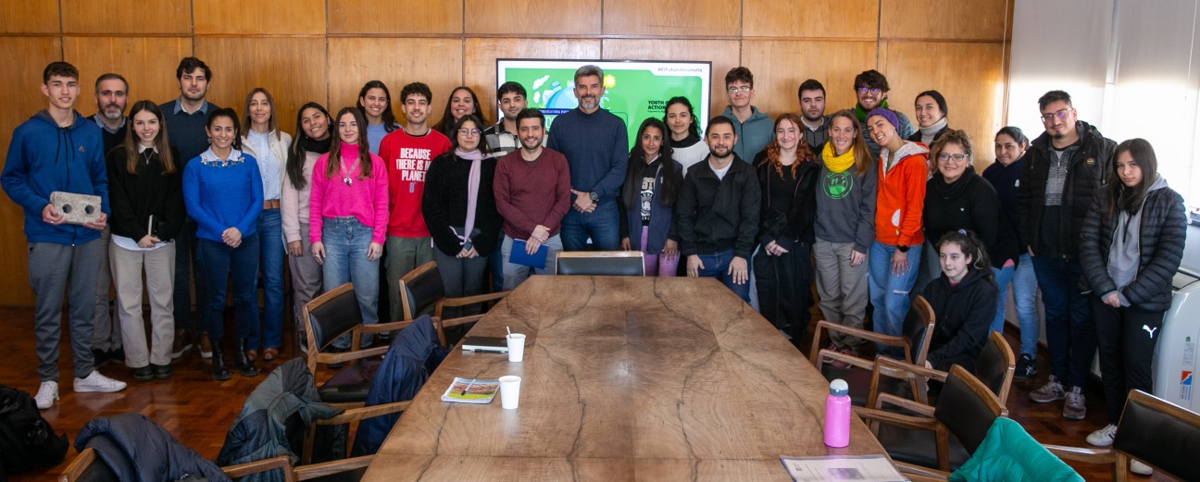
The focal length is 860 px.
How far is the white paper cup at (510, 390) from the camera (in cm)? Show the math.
Endpoints: (510, 375), (510, 410)
Real size ≈ 8.9 cm
Size in pixels = 410 - 375 = 35 px
Distance from the camera = focal length · real size / size in pixels = 860 · 8.9 / 35 = 218.7 cm
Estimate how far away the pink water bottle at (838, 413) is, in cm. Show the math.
Endpoints: (839, 378), (835, 448)
Real size ≈ 16.2 cm
Size in pixels = √((839 - 835)² + (448 - 378)²) = 70 px
Distance from the camera = focal length · real size / size in pixels = 860 · 16.2 / 70 = 199.0 cm
